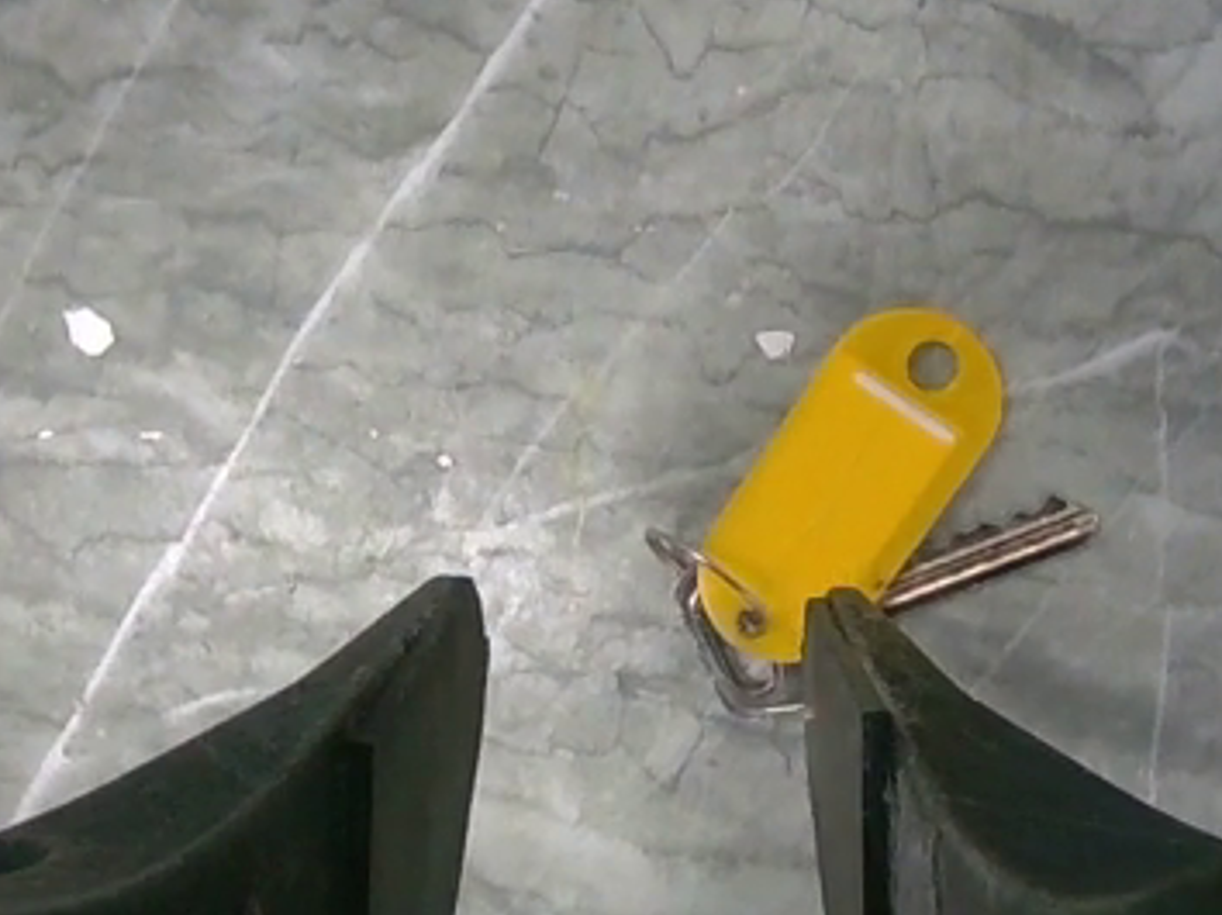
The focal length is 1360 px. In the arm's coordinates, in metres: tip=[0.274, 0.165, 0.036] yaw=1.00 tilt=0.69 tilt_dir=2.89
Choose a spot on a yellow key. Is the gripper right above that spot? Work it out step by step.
Yellow key: at (895, 419)
Going straight down, the gripper lands at: (716, 536)
Gap right in the image ≈ 0.021 m
Gap up in the image ≈ 0.016 m
Image right, in the arm's axes = (cos(yaw), sin(yaw)) = (cos(1.00), sin(1.00)) = (0.540, 0.841)
Image up, in the arm's axes = (-sin(yaw), cos(yaw)) = (-0.841, 0.540)
Move = gap right · image right + gap up · image up = 0.021 · (0.540, 0.841) + 0.016 · (-0.841, 0.540) = (-0.002, 0.026) m
New position = tip + move = (0.274, 0.165) + (-0.002, 0.026) = (0.272, 0.191) m
Length of the move = √((-0.002)² + 0.026²) = 0.026 m
Lined up (within 0.02 m)? 0.026 ≥ 0.02, so no
